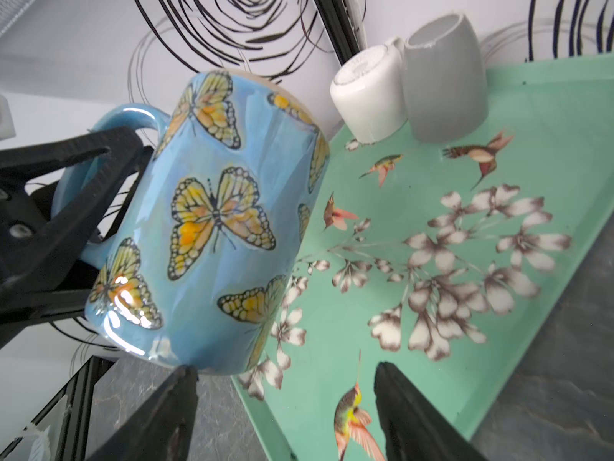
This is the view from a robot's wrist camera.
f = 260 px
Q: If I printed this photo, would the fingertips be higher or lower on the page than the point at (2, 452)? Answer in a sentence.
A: In the photo, the fingertips appear higher than the point at (2, 452).
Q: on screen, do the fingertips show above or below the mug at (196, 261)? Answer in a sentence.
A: In the shot, the fingertips are below the mug at (196, 261).
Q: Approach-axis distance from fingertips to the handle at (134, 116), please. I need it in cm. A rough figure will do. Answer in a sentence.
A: Along where the gripper points, the separation between its tips and the handle at (134, 116) is 8 centimetres.
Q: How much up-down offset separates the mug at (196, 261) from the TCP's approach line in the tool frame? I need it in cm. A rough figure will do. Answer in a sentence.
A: For the arm to point straight at the mug at (196, 261), its up/down shift in the gripper's own frame is 4 centimetres up.
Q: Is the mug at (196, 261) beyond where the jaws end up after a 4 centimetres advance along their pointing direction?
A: No
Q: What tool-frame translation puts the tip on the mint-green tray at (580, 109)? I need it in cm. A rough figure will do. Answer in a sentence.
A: Relative to the jaws and in their own frame, the mint-green tray at (580, 109) is 28 centimetres right, 7 centimetres up and 20 centimetres forward.
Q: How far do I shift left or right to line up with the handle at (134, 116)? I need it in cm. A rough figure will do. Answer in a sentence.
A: I need to move sideways to line up with the handle at (134, 116), and the move is 8 centimetres left.
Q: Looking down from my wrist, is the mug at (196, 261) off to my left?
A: Yes
